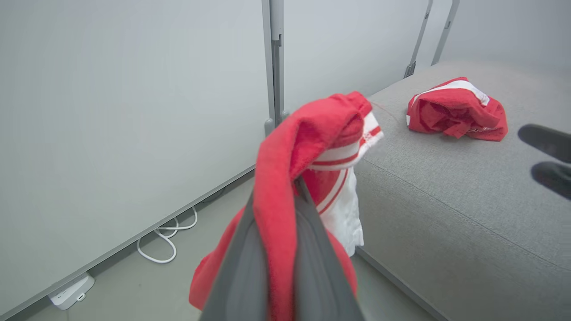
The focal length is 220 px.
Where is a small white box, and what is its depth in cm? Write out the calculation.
Location: (68, 294)
Opposite edges: (68, 282), (79, 301)
Size in the image = sqrt((79 - 68)^2 + (301 - 282)^2) = 22 px
Real size: about 5.7 cm
Depth = focal length * real size / size in the image = 220 * 5.7 / 22 = 57.0 cm
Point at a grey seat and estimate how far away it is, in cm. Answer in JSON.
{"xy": [466, 225], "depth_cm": 33.2}
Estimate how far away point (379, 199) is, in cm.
42.4
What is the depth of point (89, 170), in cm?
46.3
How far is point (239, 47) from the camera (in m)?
0.58
